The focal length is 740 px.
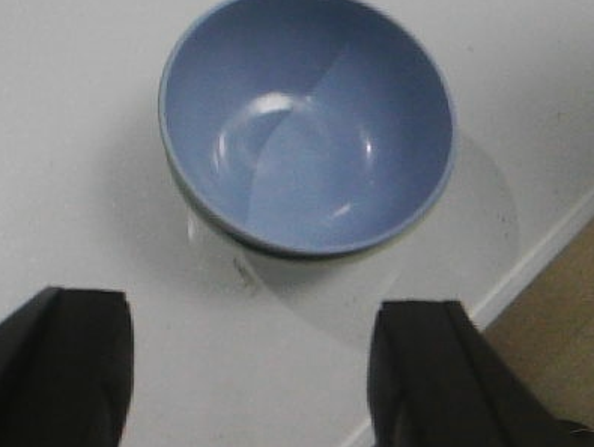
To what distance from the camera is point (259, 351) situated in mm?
357

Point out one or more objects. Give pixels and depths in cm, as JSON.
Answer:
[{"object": "blue bowl", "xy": [306, 119], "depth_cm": 38.2}]

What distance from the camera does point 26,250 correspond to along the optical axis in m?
0.37

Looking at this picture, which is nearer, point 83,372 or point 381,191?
point 83,372

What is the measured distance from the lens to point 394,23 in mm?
348

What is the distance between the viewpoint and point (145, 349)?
0.35m

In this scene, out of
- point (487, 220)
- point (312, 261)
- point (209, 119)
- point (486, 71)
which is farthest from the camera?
point (486, 71)

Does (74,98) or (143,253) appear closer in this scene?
(143,253)

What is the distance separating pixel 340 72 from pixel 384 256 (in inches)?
3.80

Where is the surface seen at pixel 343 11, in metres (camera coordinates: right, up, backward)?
(0.023, 0.102, -0.353)

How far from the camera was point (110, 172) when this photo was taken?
38.8 centimetres

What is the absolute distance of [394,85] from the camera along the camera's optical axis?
0.36 meters

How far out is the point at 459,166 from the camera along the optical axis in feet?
1.30

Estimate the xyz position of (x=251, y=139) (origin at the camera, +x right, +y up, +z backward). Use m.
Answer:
(-0.023, 0.043, -0.375)

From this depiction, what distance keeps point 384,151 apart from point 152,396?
0.16 metres

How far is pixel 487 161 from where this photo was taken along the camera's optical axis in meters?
0.40

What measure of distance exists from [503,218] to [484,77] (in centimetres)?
8.5

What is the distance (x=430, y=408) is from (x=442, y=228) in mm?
299
